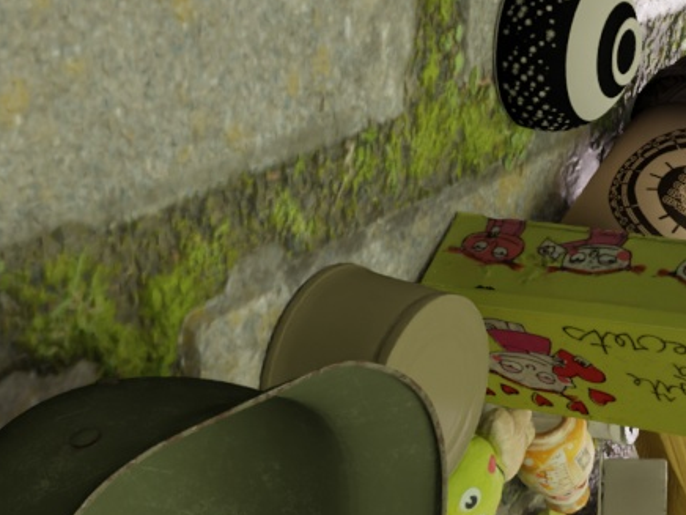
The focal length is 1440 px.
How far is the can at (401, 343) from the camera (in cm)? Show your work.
Edge pixels: (280, 314), (484, 404)
Physical size: about 12.9 cm
Size in pixels = sqrt((484 - 280)^2 + (404 - 314)^2) = 223 px
Distance = focal length * physical size / size in pixels = 1440 * 12.9 / 223 = 83.3 cm
